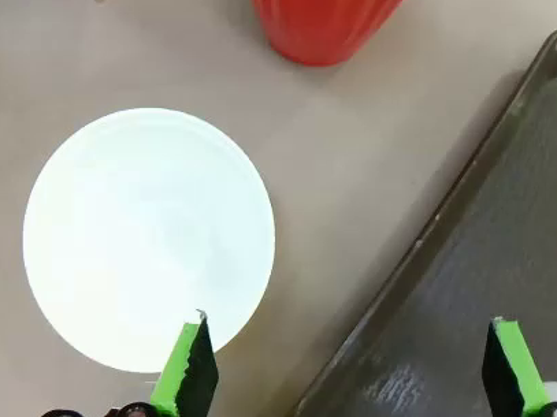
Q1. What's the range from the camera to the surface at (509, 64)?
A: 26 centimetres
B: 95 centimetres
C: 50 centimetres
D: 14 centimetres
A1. A

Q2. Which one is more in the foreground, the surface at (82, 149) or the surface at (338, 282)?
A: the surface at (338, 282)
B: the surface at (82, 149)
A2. B

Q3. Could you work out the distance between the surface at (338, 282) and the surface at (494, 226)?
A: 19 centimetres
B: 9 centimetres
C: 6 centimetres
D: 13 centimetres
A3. B

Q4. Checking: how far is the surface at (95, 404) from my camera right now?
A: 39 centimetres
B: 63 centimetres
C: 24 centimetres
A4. C

